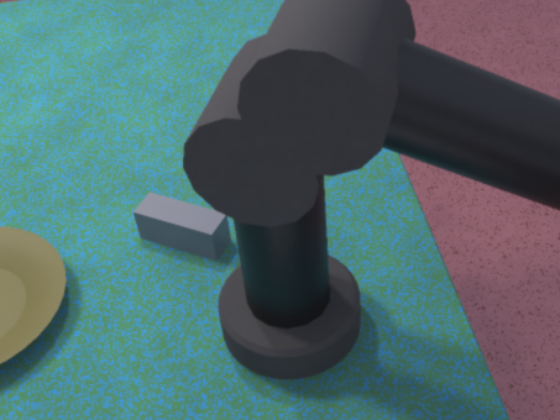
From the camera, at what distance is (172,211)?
0.679 meters

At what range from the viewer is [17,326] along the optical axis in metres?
0.633

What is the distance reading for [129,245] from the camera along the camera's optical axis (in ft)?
2.295

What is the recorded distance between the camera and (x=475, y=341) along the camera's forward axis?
23.49 inches

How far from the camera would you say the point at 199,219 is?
0.670 metres

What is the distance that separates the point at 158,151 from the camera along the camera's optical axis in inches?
31.13

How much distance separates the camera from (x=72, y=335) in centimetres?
63.2

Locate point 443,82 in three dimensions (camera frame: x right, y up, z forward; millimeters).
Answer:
(88, 69, 433)

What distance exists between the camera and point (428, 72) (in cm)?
43.2

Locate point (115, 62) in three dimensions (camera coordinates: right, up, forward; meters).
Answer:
(-0.184, 0.165, 0.912)

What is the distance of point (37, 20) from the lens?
993 mm

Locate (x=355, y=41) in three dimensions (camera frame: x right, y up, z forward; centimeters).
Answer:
(3.8, 8.5, 40.4)
